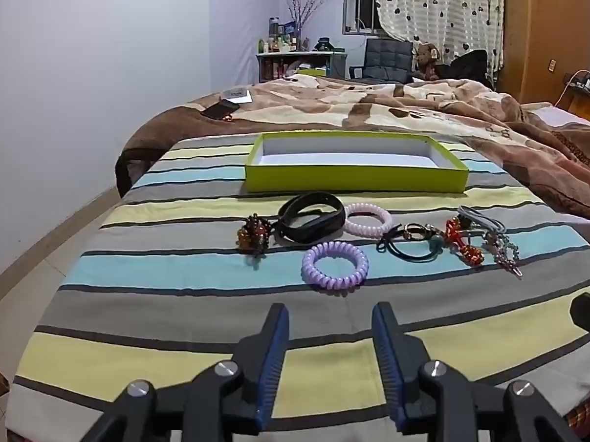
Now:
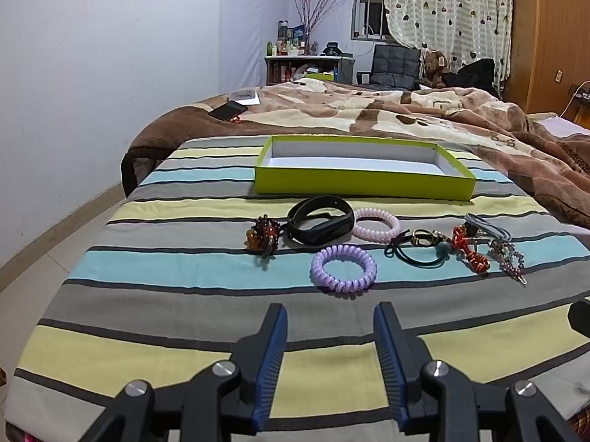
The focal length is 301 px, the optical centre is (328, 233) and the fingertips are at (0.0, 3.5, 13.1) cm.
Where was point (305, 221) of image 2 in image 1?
[296, 218]
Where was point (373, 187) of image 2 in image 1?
[365, 182]
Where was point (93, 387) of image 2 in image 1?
[90, 392]
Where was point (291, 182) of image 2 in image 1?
[282, 180]
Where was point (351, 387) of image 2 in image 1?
[342, 385]
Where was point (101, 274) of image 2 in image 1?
[95, 279]
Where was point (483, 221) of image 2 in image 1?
[477, 213]
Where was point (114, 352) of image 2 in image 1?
[107, 357]
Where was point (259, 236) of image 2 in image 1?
[250, 235]
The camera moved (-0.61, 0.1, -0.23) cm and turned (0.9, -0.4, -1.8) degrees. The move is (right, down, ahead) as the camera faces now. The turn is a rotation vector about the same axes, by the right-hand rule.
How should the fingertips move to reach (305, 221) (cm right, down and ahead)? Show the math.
In image 1: (296, 218)
Lens distortion: small
With the camera's turn undone = (296, 218) rotated by (-0.9, 0.4, 1.8) degrees = (299, 222)
Parallax in x = 299 - 305 = -6 px, too small to triangulate
Depth by eye ≈ 30.0 cm
Right of the camera = (x - centre x) * depth / focal length = (305 - 328) * 30.0 / 301 = -2.3 cm
Down from the camera = (y - centre y) * depth / focal length = (221 - 233) * 30.0 / 301 = -1.2 cm
From the fingertips = (right, down, depth) - fingertips = (-2.3, -1.2, 30.0) - (0.0, 3.5, 13.1) = (-2.3, -4.7, 16.9) cm
Between the fingers? no
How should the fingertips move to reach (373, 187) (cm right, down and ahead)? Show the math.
In image 1: (365, 182)
Lens distortion: small
With the camera's turn undone = (365, 182) rotated by (-0.9, 0.4, 1.8) degrees = (369, 188)
Parallax in x = 369 - 373 = -4 px, too small to triangulate
Depth by eye ≈ 35.2 cm
Right of the camera = (x - centre x) * depth / focal length = (373 - 328) * 35.2 / 301 = 5.3 cm
Down from the camera = (y - centre y) * depth / focal length = (187 - 233) * 35.2 / 301 = -5.4 cm
From the fingertips = (right, down, depth) - fingertips = (5.3, -5.4, 35.2) - (0.0, 3.5, 13.1) = (5.3, -8.9, 22.1) cm
Between the fingers? no
